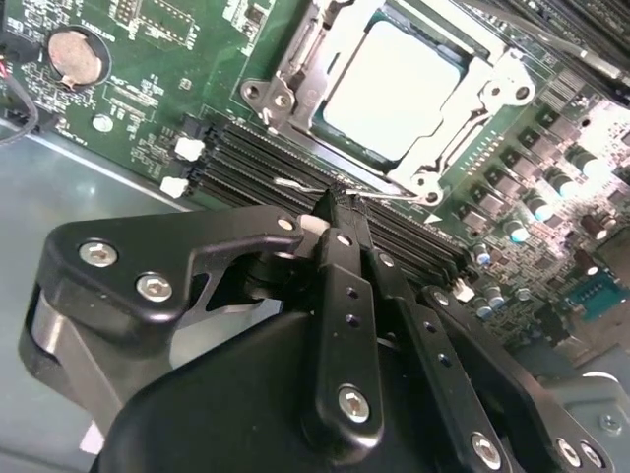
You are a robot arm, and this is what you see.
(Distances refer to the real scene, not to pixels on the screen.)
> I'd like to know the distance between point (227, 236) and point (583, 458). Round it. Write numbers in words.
nine centimetres
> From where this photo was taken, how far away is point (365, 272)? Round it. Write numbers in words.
twelve centimetres
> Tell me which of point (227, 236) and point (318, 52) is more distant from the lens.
point (318, 52)
